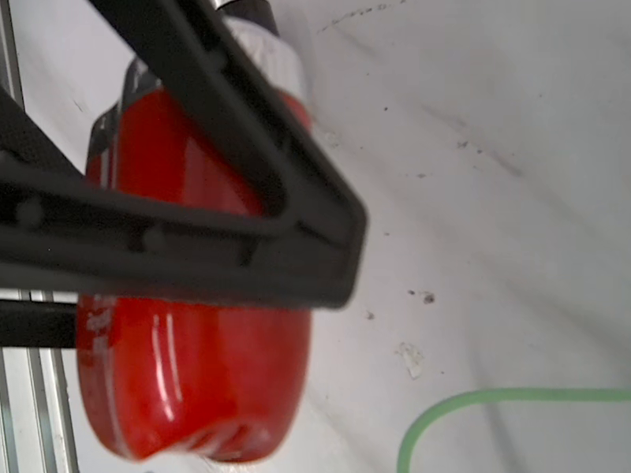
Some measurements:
Is it point (192, 430) or point (549, 110) that's closer to the camera?
a) point (549, 110)
b) point (192, 430)
b
Checking: how far is point (568, 296) from my camera right now?
a) 4 inches
b) 1 inch
c) 2 inches
d) 9 inches
d
What distance separates point (574, 124) from the camera?
a) 17 inches
b) 3 inches
c) 5 inches
d) 9 inches
d
Where along the depth axis is point (443, 144), counting from the camera?
a) 10 inches
b) 6 inches
a
What's the range from the camera to point (360, 423)?
a) 9 inches
b) 5 inches
c) 17 inches
a
